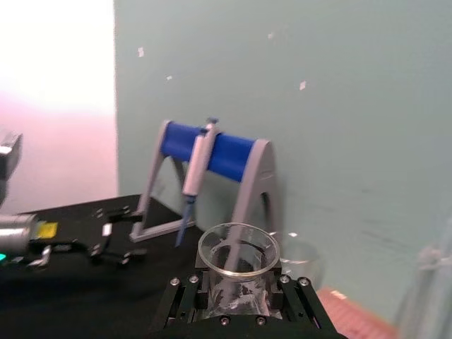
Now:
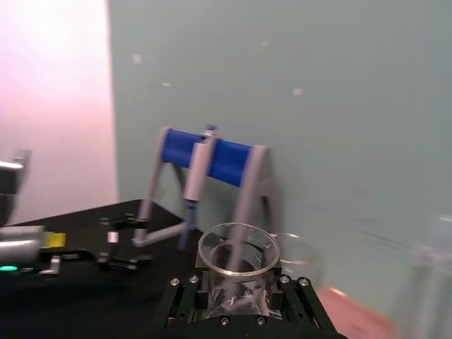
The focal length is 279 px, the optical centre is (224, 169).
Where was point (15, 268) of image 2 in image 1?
[4, 258]
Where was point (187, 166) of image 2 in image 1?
[187, 160]
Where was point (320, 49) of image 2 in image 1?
[328, 41]
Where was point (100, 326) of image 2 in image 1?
[91, 320]
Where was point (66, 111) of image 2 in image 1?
[68, 103]
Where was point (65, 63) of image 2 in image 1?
[68, 54]
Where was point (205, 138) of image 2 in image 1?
[207, 131]
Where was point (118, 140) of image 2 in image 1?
[119, 133]
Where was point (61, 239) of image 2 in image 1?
[51, 229]
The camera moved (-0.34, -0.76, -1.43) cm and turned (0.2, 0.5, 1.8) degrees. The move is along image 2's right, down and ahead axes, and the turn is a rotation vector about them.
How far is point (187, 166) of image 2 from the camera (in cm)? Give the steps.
Same point in image 1: (187, 160)
Lens distortion: small
With the camera's turn undone = (187, 160) rotated by (-0.2, -0.5, -1.8) degrees = (184, 162)
Disparity in y = 162 - 166 = -4 px, too small to triangulate
Depth by eye ≈ 54.8 cm
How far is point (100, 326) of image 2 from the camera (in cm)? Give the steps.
Same point in image 1: (91, 320)
Lens distortion: small
With the camera's turn undone = (91, 320) rotated by (-0.2, -0.5, -1.8) degrees = (93, 326)
Disparity in x = 93 - 100 = -7 px, too small to triangulate
Depth by eye ≈ 41.1 cm
